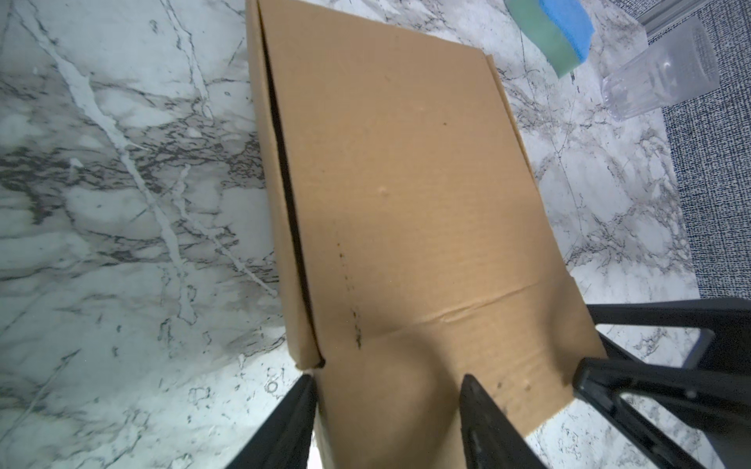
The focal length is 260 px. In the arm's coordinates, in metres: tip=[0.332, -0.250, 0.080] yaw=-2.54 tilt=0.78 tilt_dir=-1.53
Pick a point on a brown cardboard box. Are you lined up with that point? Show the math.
Brown cardboard box: at (428, 287)
Spot straight below the gripper: (384, 392)
Gap right in the picture ~ 0.020 m
Gap up in the picture ~ 0.035 m
Picture right, in the arm's axes = (cos(yaw), sin(yaw)) = (cos(-2.54), sin(-2.54)) = (-0.824, -0.566)
Picture up, in the arm's axes = (-sin(yaw), cos(yaw)) = (0.566, -0.824)
Move = gap right * picture right + gap up * picture up = 0.020 * (-0.824, -0.566) + 0.035 * (0.566, -0.824) = (0.003, -0.040) m
Goal = tip + move = (0.332, -0.250) + (0.003, -0.040) = (0.335, -0.290) m
Distance to move = sqrt(0.003**2 + (-0.040)**2) = 0.040 m
Lined up (within 0.02 m)? 0.040 >= 0.02, so no
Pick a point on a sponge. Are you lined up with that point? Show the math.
Sponge: at (554, 22)
Spot straight below the gripper: (384, 392)
Gap right in the picture ~ 0.228 m
Gap up in the picture ~ 0.300 m
Picture right, in the arm's axes = (cos(yaw), sin(yaw)) = (cos(-2.54), sin(-2.54)) = (-0.824, -0.566)
Picture up, in the arm's axes = (-sin(yaw), cos(yaw)) = (0.566, -0.824)
Move = gap right * picture right + gap up * picture up = 0.228 * (-0.824, -0.566) + 0.300 * (0.566, -0.824) = (-0.018, -0.376) m
Goal = tip + move = (0.332, -0.250) + (-0.018, -0.376) = (0.314, -0.626) m
Distance to move = sqrt((-0.018)**2 + (-0.376)**2) = 0.376 m
Lined up (within 0.02 m)? 0.376 >= 0.02, so no
